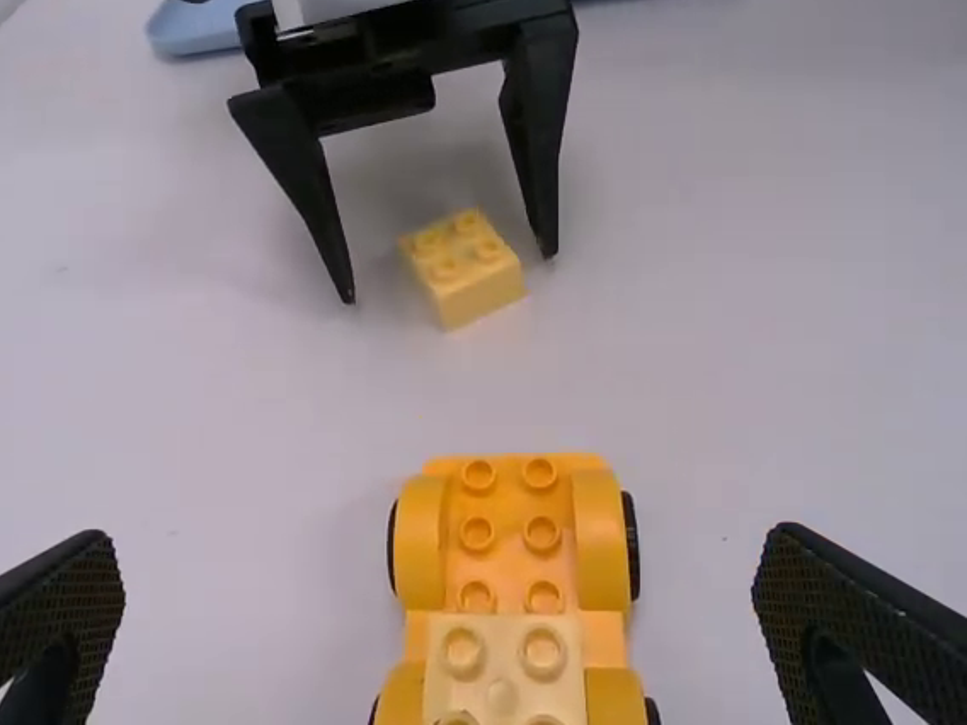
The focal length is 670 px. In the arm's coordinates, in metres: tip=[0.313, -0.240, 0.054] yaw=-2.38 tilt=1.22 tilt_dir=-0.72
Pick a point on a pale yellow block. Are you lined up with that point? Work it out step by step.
Pale yellow block: pixel (501, 669)
Going straight down, the gripper lands at: (501, 668)
Gap right in the image ≈ 0.000 m
Gap up in the image ≈ 0.000 m
Image right, in the arm's axes = (cos(yaw), sin(yaw)) = (cos(-2.38), sin(-2.38)) = (-0.724, -0.690)
Image up, in the arm's axes = (-sin(yaw), cos(yaw)) = (0.690, -0.724)
Move = gap right × image right + gap up × image up = 0.000 × (-0.724, -0.690) + 0.000 × (0.690, -0.724) = (0.000, 0.000) m
Target = tip + move = (0.313, -0.240) + (0.000, 0.000) = (0.313, -0.240) m
Length of the move = √(0.000² + 0.000²) = 0.000 m
Lined up (within 0.02 m)? 0.000 < 0.02, so yes
